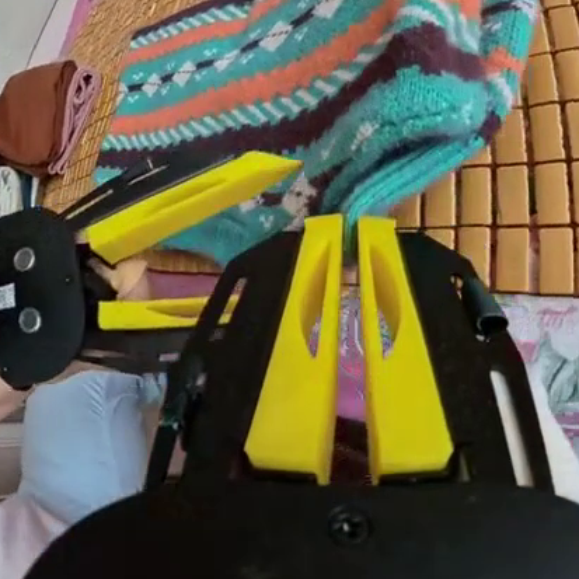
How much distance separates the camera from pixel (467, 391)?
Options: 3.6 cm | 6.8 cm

6.8 cm

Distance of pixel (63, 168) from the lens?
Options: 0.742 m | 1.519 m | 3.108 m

0.742 m

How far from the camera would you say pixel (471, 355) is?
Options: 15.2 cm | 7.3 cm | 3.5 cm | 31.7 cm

7.3 cm

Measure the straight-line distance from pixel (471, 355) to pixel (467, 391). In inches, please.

0.3 in.

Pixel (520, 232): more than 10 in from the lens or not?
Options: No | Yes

No

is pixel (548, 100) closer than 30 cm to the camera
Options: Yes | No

Yes

